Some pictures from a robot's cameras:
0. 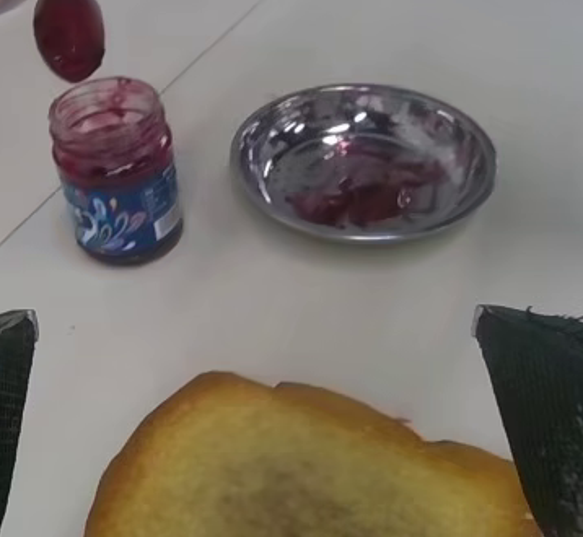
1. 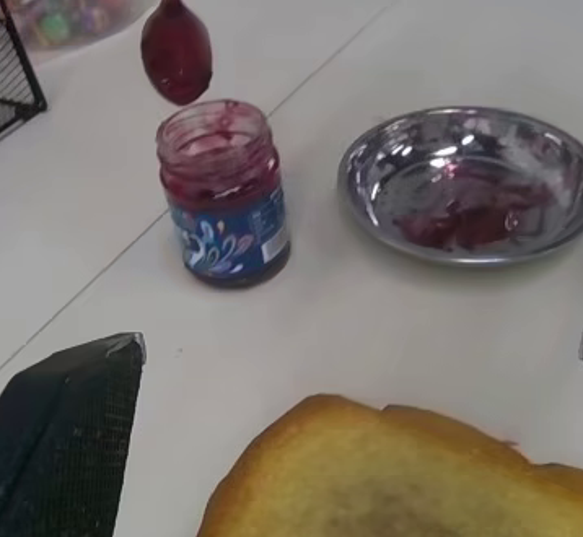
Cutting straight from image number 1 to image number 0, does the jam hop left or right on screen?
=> Left
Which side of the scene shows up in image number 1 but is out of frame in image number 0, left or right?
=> Left
